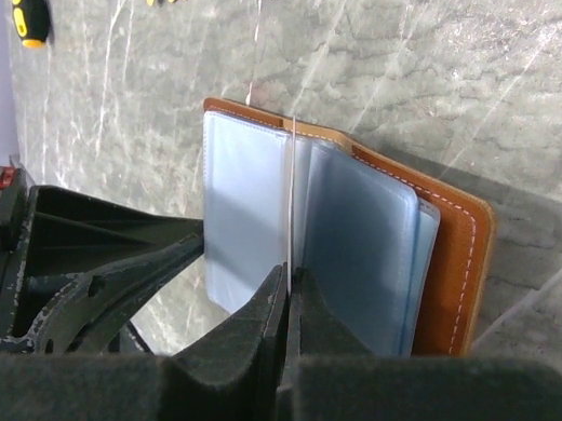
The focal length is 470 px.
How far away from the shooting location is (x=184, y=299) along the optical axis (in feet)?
0.955

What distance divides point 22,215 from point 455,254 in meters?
0.156

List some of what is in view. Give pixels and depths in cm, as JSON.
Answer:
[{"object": "card holder", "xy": [463, 243], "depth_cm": 11.3}, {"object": "black card", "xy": [290, 178], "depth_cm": 16.7}, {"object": "yellow-and-black screwdriver", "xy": [27, 5], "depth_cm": 40.6}]

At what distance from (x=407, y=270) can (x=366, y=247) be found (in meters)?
0.016

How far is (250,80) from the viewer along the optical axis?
201 mm

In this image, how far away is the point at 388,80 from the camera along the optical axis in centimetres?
14.3

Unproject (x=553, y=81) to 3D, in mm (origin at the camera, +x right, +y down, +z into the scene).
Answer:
(64, -30, 105)

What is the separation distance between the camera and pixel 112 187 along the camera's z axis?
36.3cm

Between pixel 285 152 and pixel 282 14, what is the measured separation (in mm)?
54

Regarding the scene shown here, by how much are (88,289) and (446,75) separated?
0.441ft

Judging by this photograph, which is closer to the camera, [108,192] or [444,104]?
[444,104]

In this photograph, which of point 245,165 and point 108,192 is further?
point 108,192

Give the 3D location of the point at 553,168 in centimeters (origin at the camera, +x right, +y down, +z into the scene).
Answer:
(6.5, -1.0, 10.8)

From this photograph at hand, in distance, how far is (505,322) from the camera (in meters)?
0.124

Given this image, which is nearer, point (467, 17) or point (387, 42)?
point (467, 17)

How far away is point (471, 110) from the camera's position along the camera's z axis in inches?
4.83

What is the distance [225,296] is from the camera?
8.86 inches

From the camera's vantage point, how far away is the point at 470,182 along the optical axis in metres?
0.126
